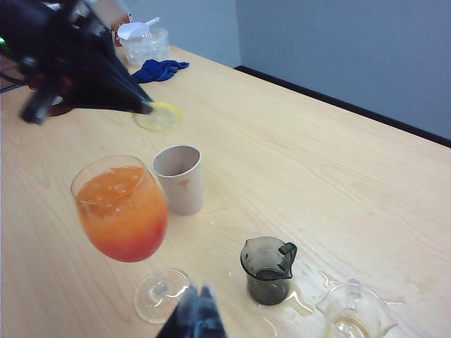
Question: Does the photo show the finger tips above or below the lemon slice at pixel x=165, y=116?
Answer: below

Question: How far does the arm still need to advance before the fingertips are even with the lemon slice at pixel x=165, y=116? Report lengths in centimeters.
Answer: 26 centimeters

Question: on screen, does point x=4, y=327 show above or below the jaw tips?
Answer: below

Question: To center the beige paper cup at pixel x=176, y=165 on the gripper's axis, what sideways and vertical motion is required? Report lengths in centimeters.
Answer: left 8 centimeters and down 19 centimeters

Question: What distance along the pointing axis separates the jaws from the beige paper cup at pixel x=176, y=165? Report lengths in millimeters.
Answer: 378 millimeters

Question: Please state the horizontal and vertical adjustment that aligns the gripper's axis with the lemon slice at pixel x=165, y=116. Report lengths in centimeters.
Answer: left 7 centimeters and down 5 centimeters

